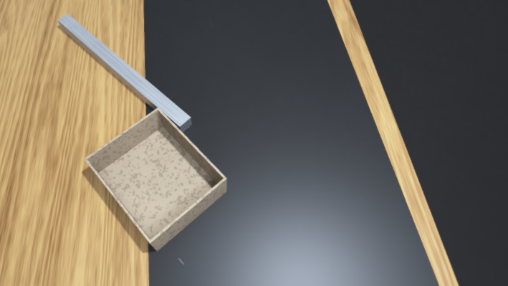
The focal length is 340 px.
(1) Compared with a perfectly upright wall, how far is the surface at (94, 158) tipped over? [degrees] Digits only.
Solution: 1
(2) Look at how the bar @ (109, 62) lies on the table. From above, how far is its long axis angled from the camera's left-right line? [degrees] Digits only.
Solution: 41
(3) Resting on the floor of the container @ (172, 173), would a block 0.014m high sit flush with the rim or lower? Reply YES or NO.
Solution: YES
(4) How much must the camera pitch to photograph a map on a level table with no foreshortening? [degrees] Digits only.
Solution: 28
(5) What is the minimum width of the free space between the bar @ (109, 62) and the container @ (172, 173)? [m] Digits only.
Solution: 0.005
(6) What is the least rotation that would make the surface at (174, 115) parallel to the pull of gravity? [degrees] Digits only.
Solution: 89
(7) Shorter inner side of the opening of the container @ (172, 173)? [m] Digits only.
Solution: 0.071
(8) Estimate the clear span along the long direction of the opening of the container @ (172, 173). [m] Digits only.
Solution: 0.086
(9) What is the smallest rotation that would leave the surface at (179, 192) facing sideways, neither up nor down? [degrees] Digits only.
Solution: 90
